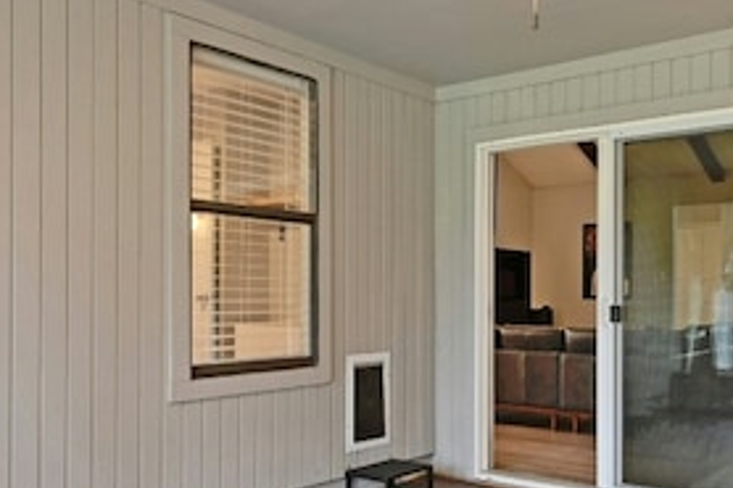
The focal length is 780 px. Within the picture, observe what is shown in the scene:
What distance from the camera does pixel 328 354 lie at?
14.5 ft

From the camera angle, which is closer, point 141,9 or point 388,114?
point 141,9

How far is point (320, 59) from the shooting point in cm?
445

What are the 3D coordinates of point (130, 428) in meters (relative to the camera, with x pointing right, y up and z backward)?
(-1.02, -0.82, -3.51)

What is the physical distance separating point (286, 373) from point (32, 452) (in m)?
1.32

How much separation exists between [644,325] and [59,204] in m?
3.01

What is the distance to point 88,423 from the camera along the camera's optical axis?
3381 millimetres

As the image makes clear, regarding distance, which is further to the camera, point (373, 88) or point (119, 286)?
point (373, 88)

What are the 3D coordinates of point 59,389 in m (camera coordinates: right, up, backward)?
(-1.24, -0.60, -3.30)

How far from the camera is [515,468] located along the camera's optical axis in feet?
16.5

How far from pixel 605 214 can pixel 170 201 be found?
237 centimetres

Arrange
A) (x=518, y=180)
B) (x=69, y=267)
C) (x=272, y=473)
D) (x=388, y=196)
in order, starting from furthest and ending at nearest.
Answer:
(x=518, y=180), (x=388, y=196), (x=272, y=473), (x=69, y=267)

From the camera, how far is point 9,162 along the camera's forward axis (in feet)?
10.5

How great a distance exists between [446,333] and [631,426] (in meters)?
1.33

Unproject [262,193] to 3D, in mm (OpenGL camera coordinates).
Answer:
(-528, 256, -4190)

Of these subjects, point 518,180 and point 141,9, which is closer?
point 141,9

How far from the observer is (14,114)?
3220 millimetres

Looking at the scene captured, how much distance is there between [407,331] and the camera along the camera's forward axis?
491 centimetres

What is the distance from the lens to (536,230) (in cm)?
1028

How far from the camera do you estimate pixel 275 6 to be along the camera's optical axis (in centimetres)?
390

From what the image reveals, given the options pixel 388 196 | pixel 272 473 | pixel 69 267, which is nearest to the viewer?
pixel 69 267

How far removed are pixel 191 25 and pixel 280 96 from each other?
64cm

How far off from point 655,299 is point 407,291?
1535 millimetres
